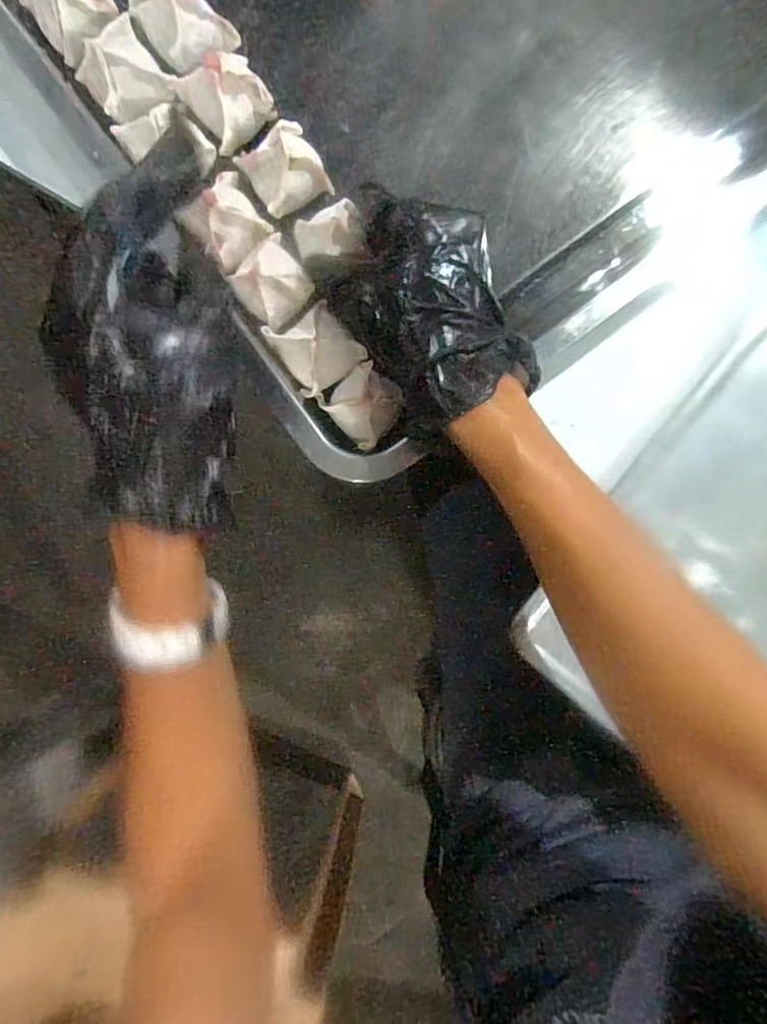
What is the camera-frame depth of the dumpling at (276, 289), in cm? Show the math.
Edges: (247, 256), (302, 312)
Physical size across the view ≈ 4.5 cm
Apparent size = √((302 - 247)² + (312 - 256)²) = 78 px
Focal length ≈ 570 px
Distance from the camera = focal length · physical size / apparent size = 570 · 4.5 / 78 = 32.9 cm
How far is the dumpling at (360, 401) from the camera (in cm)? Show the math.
Edges: (340, 381), (389, 433)
Physical size across the view ≈ 4.0 cm
Apparent size = √((389 - 340)² + (433 - 381)²) = 71 px
Distance from the camera = focal length · physical size / apparent size = 570 · 4.0 / 71 = 32.1 cm
